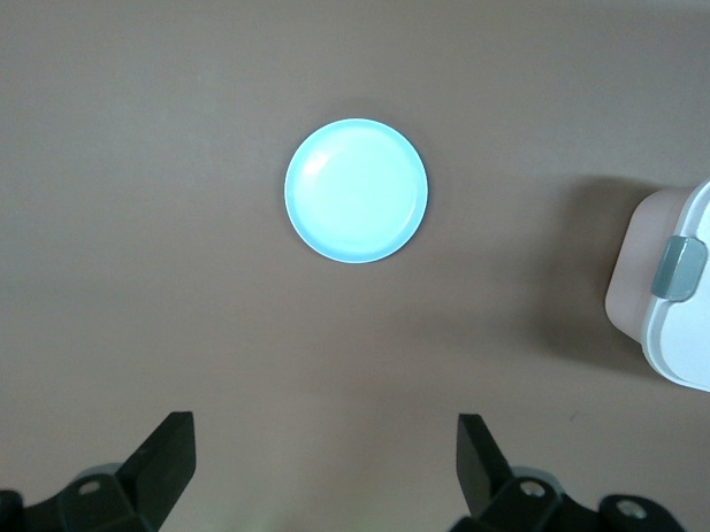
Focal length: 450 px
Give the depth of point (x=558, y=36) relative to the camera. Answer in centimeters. 55.8 centimeters
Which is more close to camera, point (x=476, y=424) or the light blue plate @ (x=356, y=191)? Point (x=476, y=424)
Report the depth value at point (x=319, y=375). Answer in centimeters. 63.9 centimeters
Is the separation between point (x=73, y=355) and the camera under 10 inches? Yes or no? No
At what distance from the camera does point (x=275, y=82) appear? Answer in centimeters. 57.6 centimeters
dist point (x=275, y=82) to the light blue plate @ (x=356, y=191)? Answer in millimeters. 175 millimeters
